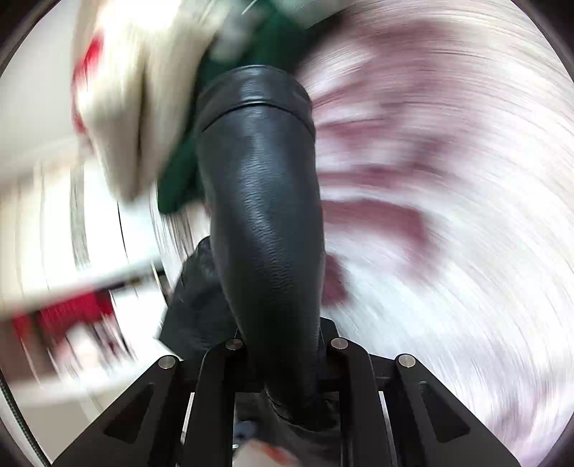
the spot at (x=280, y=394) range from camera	7cm
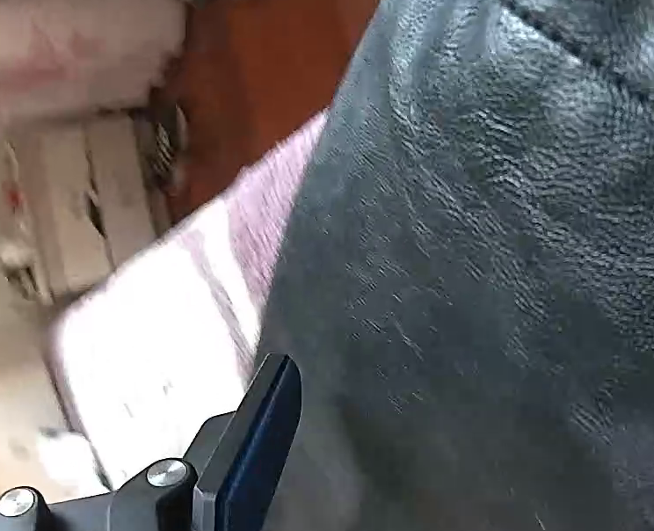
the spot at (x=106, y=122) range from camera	207cm
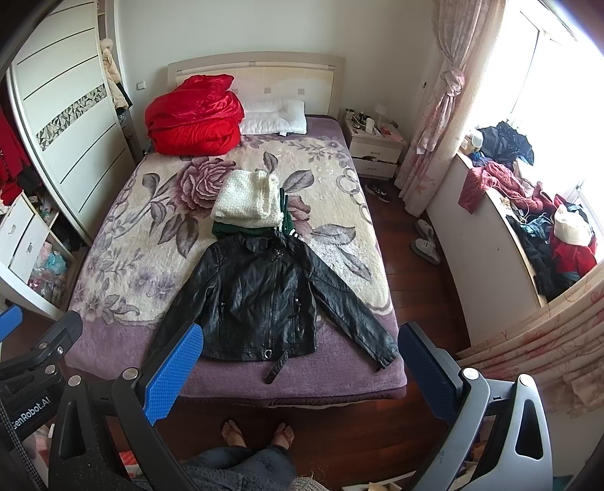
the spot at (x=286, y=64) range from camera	168cm
